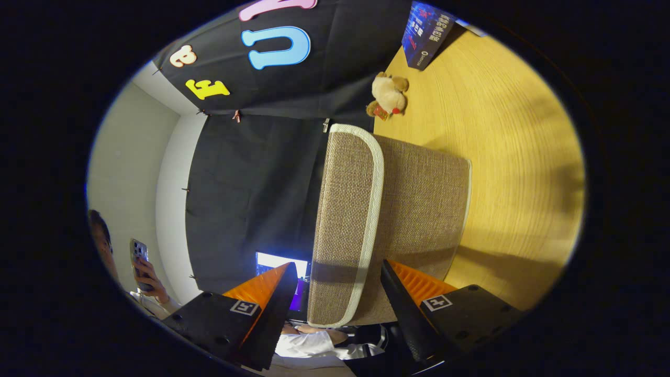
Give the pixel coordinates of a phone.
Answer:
(138,259)

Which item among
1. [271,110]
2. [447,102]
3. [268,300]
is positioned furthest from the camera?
[271,110]

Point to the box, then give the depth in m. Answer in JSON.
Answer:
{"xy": [419, 220], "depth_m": 0.149}

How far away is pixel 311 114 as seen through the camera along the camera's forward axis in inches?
39.67

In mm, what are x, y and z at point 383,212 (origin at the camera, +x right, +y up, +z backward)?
(37, -16, -141)

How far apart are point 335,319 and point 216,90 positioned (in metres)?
1.448

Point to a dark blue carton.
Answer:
(426,34)

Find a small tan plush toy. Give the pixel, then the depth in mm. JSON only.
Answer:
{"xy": [390, 96], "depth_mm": 355}

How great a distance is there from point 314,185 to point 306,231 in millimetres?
327

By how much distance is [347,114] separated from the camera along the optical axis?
38.02 inches

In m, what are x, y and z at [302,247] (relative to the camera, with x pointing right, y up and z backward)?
(-0.238, -0.380, -1.032)

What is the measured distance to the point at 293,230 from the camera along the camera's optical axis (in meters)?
1.037

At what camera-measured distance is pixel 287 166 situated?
1.049 meters

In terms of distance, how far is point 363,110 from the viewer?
91.3 centimetres

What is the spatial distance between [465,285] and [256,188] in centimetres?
117.4

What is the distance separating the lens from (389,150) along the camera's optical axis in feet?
0.448

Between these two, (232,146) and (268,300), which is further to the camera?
(232,146)

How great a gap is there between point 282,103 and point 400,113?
936mm

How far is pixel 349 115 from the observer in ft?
3.167

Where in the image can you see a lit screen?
(279, 262)

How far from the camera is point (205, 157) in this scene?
1082 mm

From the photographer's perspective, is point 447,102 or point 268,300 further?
point 447,102

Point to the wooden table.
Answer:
[513, 156]
